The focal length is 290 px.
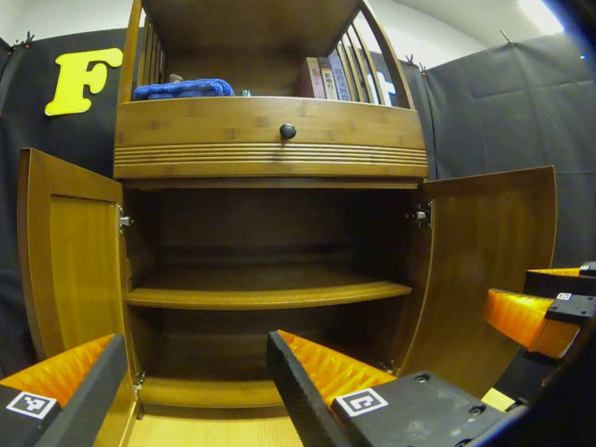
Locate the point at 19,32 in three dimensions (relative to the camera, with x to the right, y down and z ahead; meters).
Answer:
(-1.172, -1.051, 0.534)

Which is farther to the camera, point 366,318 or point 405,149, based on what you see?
point 366,318

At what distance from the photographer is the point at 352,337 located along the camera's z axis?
79.9cm

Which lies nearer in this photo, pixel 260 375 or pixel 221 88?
pixel 221 88

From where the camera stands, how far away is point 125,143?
0.381 meters

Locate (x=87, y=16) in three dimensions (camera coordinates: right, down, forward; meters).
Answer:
(-0.836, -1.104, 0.701)

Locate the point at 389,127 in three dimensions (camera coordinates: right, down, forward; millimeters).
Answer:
(184, -191, 490)

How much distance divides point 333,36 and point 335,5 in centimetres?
16.0

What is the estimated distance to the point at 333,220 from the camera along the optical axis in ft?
2.822

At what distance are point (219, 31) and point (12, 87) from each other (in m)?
0.840

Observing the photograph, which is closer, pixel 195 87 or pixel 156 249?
pixel 195 87

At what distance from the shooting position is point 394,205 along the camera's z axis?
0.612 m

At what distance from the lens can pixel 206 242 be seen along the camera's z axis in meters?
0.760

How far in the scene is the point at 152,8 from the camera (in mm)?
483

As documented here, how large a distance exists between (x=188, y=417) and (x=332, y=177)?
2.138 feet

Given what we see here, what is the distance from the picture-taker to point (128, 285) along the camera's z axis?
426 millimetres

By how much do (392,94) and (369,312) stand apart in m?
1.000

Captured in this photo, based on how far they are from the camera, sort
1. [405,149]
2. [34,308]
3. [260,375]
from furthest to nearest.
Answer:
1. [260,375]
2. [405,149]
3. [34,308]

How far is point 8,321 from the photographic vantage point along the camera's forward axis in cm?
56.2

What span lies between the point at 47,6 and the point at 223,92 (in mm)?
1432

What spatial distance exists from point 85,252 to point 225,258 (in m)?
0.527

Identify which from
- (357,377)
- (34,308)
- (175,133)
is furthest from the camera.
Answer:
(175,133)

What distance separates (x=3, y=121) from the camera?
1.739 feet
